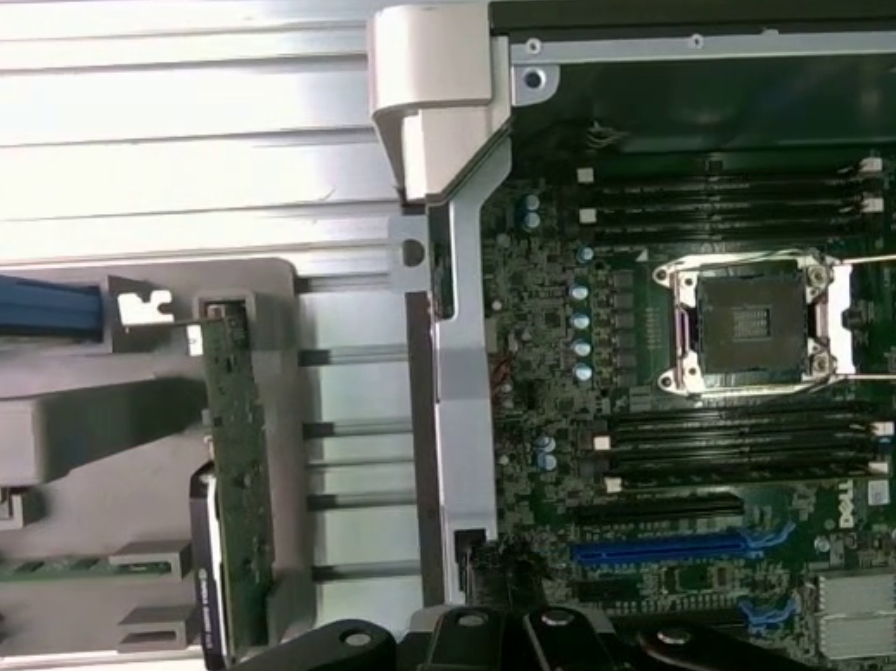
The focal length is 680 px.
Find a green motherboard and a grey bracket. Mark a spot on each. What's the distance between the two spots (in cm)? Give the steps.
Green motherboard: pixel (729, 464), depth: about 35.8 cm
Grey bracket: pixel (410, 274), depth: about 21.9 cm
Gap in the image plane: about 17.6 cm
Depth gap = 35.8 - 21.9 = 13.9 cm
Total distance = sqrt(gap in the image plane^2 + depth gap^2) = sqrt(17.6^2 + 13.9^2) = 22.4 cm
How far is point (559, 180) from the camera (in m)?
0.350
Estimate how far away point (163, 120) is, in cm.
36.4
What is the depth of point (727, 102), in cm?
26.9
